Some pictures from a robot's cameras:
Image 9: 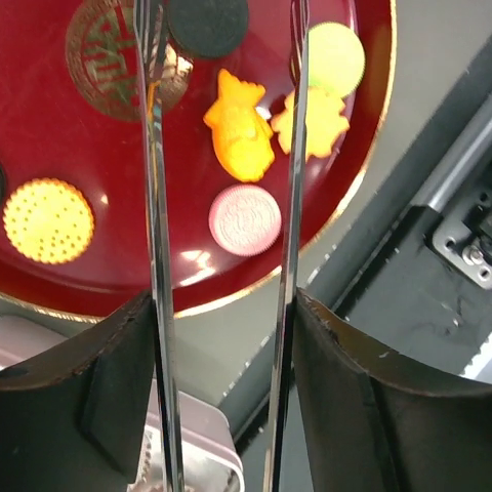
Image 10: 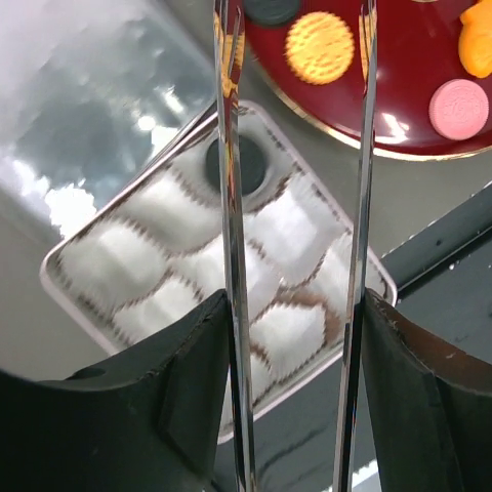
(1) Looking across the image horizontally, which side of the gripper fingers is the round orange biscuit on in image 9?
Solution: left
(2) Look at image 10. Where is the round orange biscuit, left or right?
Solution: right
